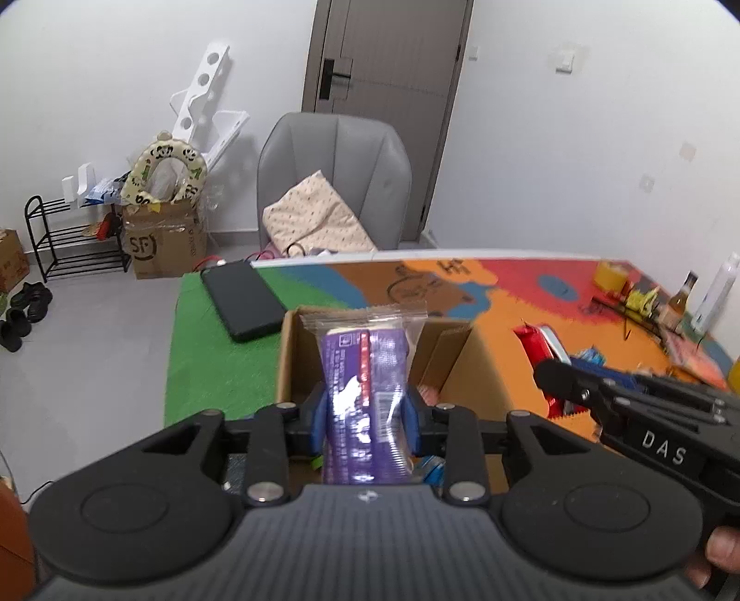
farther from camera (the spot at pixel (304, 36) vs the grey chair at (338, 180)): spot at pixel (304, 36)
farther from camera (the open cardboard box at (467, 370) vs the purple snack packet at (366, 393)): open cardboard box
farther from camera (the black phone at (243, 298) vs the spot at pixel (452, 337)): black phone at (243, 298)
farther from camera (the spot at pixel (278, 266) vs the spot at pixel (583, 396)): spot at pixel (278, 266)
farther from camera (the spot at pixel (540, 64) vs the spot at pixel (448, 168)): spot at pixel (448, 168)
